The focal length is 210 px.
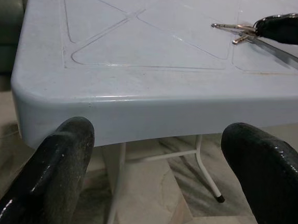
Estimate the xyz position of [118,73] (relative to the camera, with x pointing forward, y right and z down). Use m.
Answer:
(0.152, -0.022, -0.028)

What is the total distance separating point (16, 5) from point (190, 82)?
39.48 inches

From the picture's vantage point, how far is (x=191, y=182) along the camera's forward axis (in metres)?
0.979

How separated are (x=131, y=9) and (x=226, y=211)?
95.2 centimetres

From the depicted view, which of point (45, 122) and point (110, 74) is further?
point (110, 74)

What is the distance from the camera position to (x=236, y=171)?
0.295 ft

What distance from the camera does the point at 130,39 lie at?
19.9 centimetres

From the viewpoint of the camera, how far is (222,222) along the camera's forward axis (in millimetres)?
897

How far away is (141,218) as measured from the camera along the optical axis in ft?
2.734

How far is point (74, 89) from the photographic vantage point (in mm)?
125

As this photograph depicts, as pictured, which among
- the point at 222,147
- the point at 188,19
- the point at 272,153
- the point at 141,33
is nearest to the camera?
the point at 272,153

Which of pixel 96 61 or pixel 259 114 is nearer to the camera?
pixel 96 61

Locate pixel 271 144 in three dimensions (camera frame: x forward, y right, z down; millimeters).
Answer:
(75, 43, 11)

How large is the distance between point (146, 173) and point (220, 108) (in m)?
0.839

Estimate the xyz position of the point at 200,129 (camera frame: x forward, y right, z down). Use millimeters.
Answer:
(176, 43, 14)

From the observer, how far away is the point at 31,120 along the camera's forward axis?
11.7 centimetres

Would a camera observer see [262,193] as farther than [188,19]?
No

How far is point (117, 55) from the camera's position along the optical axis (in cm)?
17.0

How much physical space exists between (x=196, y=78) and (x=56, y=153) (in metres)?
0.137

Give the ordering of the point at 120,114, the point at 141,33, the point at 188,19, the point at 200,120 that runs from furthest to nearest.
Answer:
the point at 188,19
the point at 141,33
the point at 200,120
the point at 120,114

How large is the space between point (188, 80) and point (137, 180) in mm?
826

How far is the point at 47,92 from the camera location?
0.117 m

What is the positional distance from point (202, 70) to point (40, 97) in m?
0.135
